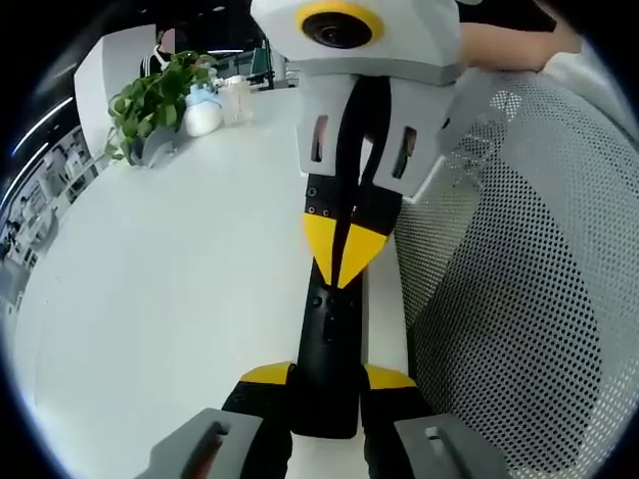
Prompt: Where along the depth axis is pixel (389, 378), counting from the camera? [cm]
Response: 7.9 centimeters

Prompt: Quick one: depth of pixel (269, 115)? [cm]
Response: 52.7 centimeters

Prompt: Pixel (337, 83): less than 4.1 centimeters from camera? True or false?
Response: false

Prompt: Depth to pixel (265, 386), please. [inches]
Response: 2.8 inches

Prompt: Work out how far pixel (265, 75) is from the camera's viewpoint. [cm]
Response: 152.4 centimeters

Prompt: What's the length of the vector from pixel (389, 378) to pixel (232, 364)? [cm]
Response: 10.4 centimeters

